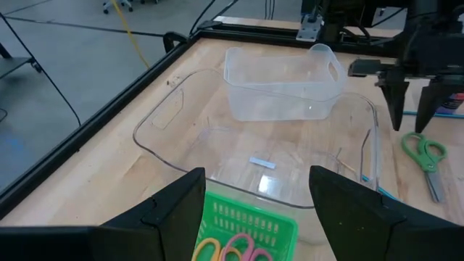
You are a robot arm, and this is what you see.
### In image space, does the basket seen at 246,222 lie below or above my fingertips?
In the photo, the basket seen at 246,222 is below the fingertips.

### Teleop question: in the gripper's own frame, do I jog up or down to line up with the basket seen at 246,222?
Move down.

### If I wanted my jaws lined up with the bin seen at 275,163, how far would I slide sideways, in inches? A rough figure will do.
From here, 2 in to the right.

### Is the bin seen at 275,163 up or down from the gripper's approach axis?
It's down.

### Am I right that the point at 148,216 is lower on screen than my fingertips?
Yes.

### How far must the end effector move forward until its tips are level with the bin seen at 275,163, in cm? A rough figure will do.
Roughly 22 cm ahead of the tips.

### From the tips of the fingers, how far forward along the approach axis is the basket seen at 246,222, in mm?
108 mm more.

